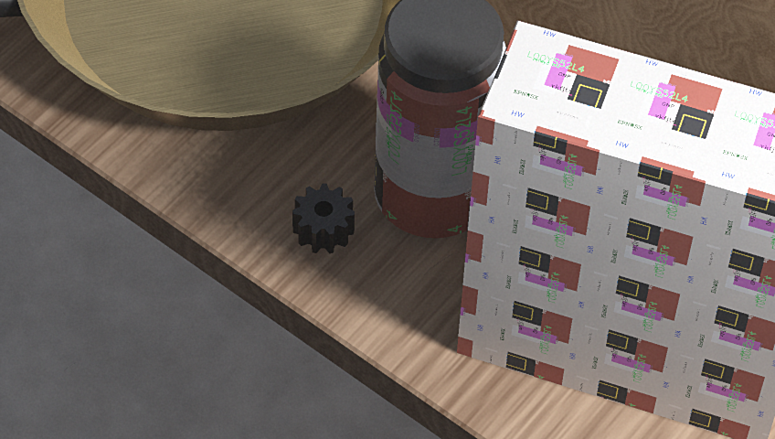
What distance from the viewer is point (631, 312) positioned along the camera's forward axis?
121.9 centimetres

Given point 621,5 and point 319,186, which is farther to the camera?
point 319,186

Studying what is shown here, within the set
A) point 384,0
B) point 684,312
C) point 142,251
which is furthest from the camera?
point 142,251

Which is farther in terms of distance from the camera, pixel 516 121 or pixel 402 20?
pixel 402 20

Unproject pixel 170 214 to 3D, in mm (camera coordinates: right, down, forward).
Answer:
(-119, -3, 1353)

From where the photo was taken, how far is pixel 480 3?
1.253 m

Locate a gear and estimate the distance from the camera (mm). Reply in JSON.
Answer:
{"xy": [323, 219], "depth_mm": 1330}

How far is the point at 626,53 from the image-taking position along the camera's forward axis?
115.3cm

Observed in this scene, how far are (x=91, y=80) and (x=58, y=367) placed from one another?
1043 mm

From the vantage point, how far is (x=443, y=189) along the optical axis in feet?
4.274

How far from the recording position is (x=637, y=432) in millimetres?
1283

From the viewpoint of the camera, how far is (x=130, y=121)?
138.8 centimetres

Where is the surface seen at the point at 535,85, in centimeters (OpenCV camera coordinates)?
(6.9, -6.2, 114.1)

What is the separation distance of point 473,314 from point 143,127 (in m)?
0.238

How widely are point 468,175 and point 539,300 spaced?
0.094m

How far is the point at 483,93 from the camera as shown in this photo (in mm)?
1245

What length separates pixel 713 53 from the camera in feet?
4.070

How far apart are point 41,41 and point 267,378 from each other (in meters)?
1.032
